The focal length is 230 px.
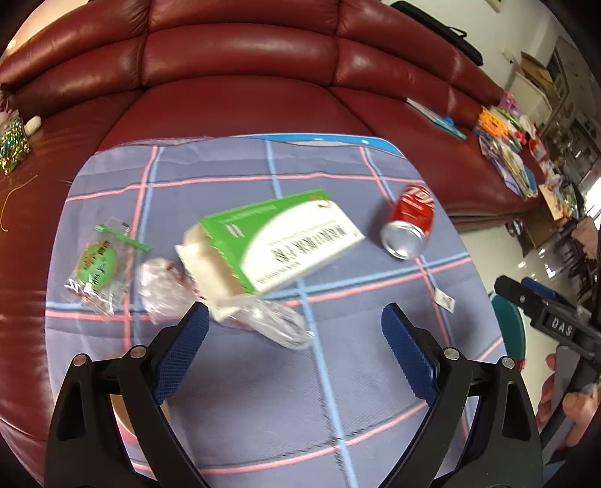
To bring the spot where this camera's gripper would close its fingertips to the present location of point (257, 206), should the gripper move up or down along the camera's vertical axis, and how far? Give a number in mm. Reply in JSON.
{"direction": "up", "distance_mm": 66}

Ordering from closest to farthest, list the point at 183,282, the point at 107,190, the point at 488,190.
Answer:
the point at 183,282, the point at 107,190, the point at 488,190

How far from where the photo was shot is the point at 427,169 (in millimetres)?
533

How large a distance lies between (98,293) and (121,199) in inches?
5.16

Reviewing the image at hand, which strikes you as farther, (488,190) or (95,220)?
(488,190)

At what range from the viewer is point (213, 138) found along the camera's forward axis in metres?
0.297

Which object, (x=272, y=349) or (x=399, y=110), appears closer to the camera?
(x=272, y=349)

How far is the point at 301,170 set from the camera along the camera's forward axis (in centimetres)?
30.4

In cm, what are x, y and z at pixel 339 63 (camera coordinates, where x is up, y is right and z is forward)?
(69.3, 17.2, 67.3)

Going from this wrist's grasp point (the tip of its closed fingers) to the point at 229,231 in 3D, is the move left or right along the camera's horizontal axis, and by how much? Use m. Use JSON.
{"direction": "left", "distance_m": 0.045}

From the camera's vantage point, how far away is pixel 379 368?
0.190m

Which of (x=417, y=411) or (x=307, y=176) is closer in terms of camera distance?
(x=417, y=411)

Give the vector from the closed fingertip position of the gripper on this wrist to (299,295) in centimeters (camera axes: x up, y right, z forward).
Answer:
(-1.3, 0.5, 8.4)

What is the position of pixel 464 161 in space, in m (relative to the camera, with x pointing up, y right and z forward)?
(0.306, 0.626, 0.641)

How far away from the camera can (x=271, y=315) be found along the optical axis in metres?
0.177

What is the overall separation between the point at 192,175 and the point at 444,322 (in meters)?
0.365

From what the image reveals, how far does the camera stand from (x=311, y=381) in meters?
0.175

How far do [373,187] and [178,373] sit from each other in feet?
1.065

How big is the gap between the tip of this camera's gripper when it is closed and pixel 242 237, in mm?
62

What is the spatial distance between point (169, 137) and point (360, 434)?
20.90 inches

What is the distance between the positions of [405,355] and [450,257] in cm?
27.5

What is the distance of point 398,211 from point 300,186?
0.126 metres

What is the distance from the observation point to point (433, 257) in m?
0.276

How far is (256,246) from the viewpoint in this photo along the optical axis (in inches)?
6.29

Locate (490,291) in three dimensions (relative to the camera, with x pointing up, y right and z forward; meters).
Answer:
(-0.259, 1.083, 0.915)

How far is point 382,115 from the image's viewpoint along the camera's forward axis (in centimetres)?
64.5

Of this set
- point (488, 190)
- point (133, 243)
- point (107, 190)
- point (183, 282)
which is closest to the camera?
point (183, 282)
